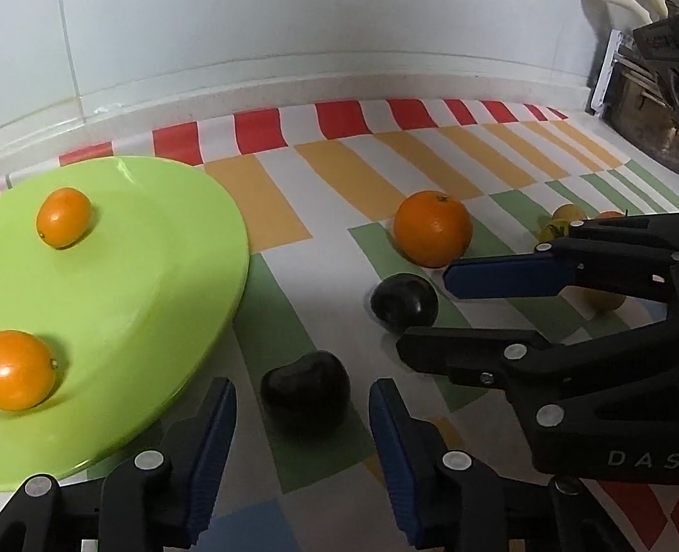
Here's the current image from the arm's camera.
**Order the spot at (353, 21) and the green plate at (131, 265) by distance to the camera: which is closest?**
the green plate at (131, 265)

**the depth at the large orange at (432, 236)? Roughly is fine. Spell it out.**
eighteen centimetres

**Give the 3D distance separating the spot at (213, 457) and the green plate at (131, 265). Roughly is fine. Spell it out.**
thirteen centimetres

